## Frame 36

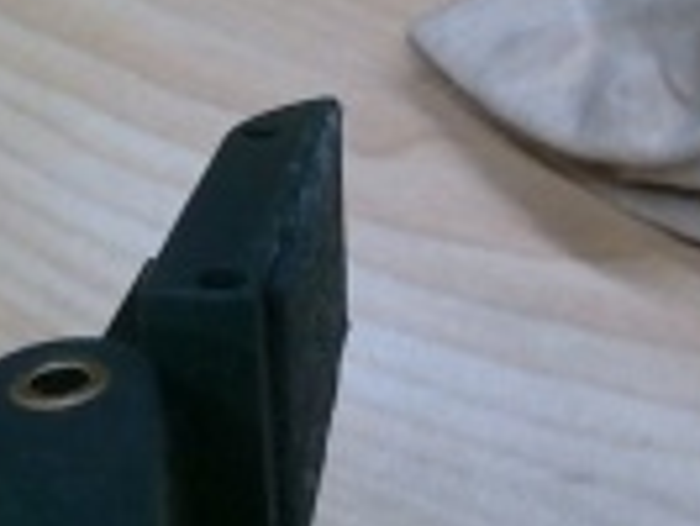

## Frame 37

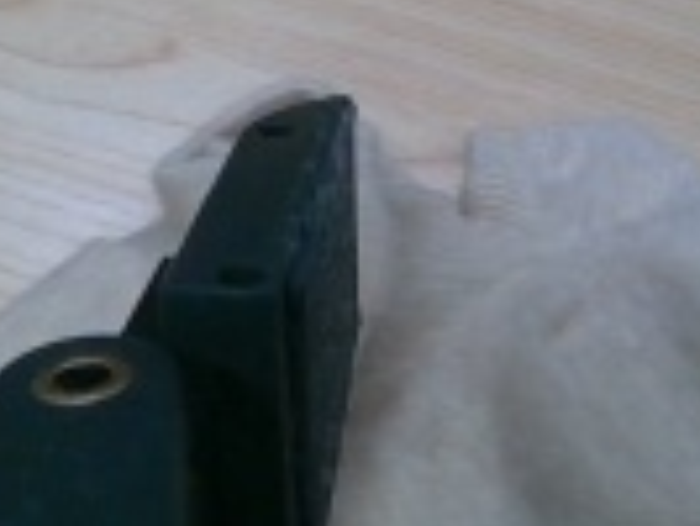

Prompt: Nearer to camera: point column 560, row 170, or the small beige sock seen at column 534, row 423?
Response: Closer: the small beige sock seen at column 534, row 423

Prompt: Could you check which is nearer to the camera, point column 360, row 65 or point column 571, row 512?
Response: The nearer one is point column 571, row 512.

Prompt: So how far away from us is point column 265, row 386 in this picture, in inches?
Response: 3.0in or so.

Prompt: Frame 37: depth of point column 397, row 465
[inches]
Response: Roughly 6.3in.

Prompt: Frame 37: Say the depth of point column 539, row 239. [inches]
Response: Depth: 6.9in.

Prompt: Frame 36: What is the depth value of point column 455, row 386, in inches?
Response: Its depth is about 7.9in.

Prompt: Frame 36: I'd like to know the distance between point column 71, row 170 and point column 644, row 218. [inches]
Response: Best guess: 4.4in.

